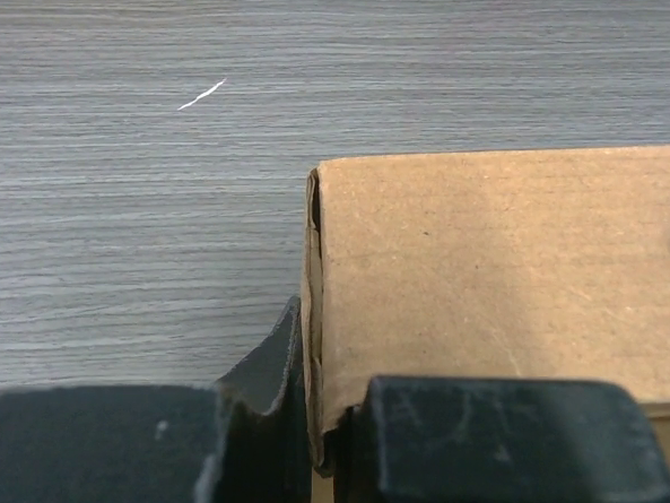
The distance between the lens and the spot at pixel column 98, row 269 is 168 millimeters.
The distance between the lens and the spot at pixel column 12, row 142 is 188 millimeters.
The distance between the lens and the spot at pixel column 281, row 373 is 87 millimeters.
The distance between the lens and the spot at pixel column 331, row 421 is 62 millimeters.
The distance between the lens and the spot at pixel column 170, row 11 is 218 millimeters.
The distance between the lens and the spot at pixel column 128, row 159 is 186 millimeters.
